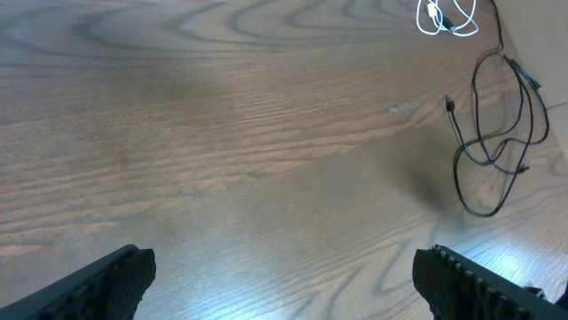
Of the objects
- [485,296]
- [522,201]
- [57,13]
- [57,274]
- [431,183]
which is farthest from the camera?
[522,201]

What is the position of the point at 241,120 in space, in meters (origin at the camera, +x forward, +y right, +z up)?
(0.426, -0.065, 0.059)

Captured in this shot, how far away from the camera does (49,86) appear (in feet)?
1.11

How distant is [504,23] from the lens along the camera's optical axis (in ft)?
2.64

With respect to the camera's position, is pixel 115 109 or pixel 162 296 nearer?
pixel 162 296

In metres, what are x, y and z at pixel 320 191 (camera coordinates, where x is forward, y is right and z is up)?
(0.450, 0.054, -0.049)

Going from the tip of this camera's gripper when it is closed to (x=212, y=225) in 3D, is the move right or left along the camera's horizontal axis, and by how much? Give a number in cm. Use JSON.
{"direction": "left", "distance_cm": 9.5}

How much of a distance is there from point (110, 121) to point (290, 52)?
295 mm

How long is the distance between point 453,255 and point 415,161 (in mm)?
507

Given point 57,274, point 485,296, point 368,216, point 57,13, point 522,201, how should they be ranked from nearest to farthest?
point 485,296 → point 57,274 → point 57,13 → point 368,216 → point 522,201

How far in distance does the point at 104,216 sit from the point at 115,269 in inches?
12.12

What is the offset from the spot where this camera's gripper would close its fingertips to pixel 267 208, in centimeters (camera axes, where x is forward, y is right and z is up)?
(31.5, -2.5, -3.4)

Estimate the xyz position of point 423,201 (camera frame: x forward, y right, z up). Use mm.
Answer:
(531, 254, -76)

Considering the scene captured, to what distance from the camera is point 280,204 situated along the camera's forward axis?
41.9cm

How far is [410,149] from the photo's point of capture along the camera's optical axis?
21.54 inches

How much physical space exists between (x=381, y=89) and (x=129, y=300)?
0.55 m

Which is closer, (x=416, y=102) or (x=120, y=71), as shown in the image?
(x=120, y=71)

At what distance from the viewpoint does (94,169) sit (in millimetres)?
338

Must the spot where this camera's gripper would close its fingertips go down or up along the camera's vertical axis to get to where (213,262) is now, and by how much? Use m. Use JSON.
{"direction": "down", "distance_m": 0.096}

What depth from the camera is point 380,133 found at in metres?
0.53

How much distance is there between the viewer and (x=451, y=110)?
0.62m

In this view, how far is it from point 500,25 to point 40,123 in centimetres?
104.3

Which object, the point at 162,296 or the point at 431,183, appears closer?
the point at 162,296

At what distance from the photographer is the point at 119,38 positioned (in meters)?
0.38

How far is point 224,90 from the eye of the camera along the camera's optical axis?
1.397 feet

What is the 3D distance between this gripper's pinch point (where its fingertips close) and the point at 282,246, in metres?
0.32

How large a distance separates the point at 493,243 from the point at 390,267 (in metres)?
0.27
